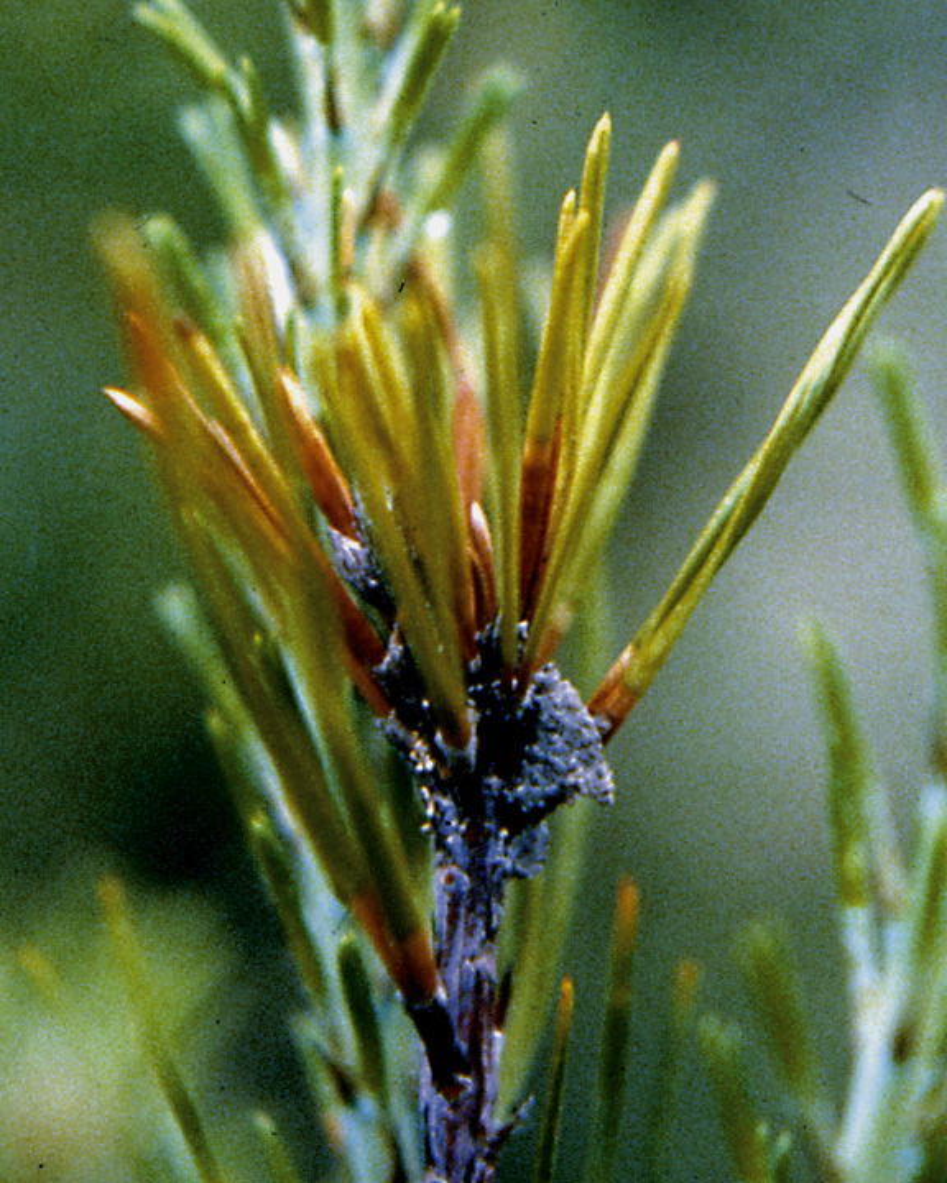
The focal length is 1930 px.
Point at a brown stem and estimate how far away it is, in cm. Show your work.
Position in the image: (474, 1032)
Edge pixels: (464, 1180), (474, 851)
Size in the image = √((474 − 464)² + (1180 − 851)²) = 329 px
True size ≈ 1.4 cm
Distance from the camera = focal length × true size / size in the image = 1930 × 1.4 / 329 = 8.2 cm
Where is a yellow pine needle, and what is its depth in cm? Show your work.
Position in the image: (763, 465)
Edge pixels: (610, 717), (936, 194)
Size in the image = √((936 − 610)² + (717 − 194)²) = 616 px
True size ≈ 2.5 cm
Distance from the camera = focal length × true size / size in the image = 1930 × 2.5 / 616 = 7.8 cm
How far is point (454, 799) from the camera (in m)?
0.08
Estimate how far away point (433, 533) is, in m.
0.07
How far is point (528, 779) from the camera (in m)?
0.08
